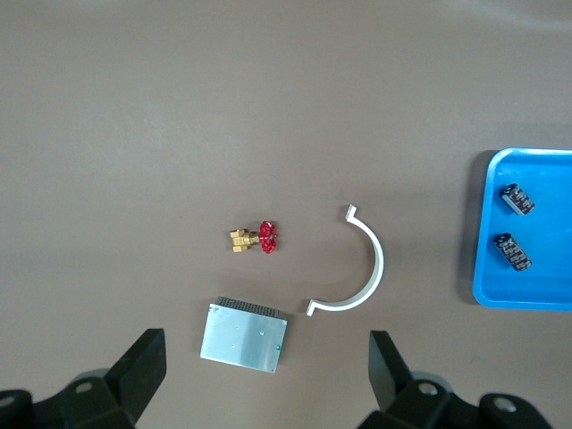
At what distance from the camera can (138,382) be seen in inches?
4.86

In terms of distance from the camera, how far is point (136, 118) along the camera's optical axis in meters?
0.554

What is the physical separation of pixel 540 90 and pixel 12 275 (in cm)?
92.9

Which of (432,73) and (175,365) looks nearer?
(432,73)

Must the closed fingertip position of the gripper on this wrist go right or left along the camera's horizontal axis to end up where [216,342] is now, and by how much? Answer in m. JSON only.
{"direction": "left", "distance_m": 0.109}

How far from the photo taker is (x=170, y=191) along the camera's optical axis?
57.1 centimetres

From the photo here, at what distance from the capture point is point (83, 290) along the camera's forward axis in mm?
593

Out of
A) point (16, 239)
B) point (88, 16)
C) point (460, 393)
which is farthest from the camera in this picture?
point (460, 393)

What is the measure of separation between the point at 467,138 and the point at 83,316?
2.357 feet

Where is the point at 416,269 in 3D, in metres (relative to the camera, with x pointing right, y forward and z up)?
(0.218, 0.591, -0.087)

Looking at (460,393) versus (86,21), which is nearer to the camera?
(86,21)

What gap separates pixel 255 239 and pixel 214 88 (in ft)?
0.817

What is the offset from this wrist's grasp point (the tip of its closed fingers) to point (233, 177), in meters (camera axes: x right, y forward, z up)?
(-0.080, 0.404, 0.129)

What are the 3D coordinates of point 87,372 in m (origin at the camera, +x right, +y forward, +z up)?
(-0.360, 0.613, -0.275)

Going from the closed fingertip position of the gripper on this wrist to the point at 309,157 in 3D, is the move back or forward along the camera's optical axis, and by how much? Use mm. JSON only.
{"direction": "forward", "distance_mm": 400}

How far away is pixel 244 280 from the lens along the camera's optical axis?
59.2 cm

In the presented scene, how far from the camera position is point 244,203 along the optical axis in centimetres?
57.4

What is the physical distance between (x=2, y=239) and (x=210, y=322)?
0.380 metres

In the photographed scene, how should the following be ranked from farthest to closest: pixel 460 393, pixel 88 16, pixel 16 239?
pixel 460 393 → pixel 16 239 → pixel 88 16

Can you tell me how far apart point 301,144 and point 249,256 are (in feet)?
0.676

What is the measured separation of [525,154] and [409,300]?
29.9 centimetres

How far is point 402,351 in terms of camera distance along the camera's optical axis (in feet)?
2.005

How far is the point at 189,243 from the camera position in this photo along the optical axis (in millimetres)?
583

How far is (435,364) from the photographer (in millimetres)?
614

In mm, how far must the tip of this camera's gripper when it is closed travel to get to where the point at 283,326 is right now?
419

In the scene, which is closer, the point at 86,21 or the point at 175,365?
the point at 86,21

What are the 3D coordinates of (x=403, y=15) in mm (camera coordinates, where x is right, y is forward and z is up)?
(178, 534, 316)
